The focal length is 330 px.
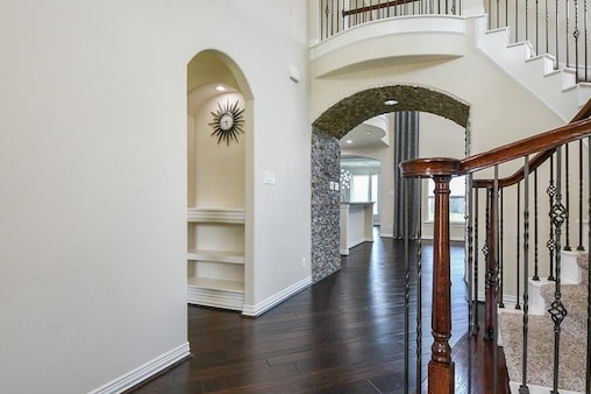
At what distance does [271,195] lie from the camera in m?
3.20

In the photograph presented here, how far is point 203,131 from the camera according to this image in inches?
152

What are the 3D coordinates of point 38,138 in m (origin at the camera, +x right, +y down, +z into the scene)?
(-1.09, -0.25, 1.46)

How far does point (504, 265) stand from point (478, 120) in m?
1.43

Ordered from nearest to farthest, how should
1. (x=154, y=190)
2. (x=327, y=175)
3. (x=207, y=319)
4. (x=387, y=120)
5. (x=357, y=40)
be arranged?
1. (x=154, y=190)
2. (x=207, y=319)
3. (x=357, y=40)
4. (x=327, y=175)
5. (x=387, y=120)

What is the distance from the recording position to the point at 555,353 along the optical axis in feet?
3.45

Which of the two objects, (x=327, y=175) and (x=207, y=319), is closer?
(x=207, y=319)

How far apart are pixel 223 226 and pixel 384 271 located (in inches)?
96.3

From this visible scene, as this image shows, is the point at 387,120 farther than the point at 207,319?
Yes

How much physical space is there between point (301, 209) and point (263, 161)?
95 centimetres

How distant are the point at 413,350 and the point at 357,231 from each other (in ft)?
17.6

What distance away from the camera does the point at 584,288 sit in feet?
5.34

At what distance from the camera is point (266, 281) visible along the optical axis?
10.2 ft

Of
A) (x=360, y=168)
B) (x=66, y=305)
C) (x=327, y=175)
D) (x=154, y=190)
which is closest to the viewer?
(x=66, y=305)

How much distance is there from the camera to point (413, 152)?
8360mm

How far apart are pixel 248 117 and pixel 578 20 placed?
452cm

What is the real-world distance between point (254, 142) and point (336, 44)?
1.69m

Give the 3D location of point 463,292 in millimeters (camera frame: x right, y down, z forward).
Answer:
(1849, 1039, 3560)

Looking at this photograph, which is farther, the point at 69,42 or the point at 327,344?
the point at 327,344

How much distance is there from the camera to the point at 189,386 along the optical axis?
184cm

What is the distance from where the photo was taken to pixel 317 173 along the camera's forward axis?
416cm

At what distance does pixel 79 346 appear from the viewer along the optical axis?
1600mm

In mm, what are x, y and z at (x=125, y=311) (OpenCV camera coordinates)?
(-911, 615, 1821)
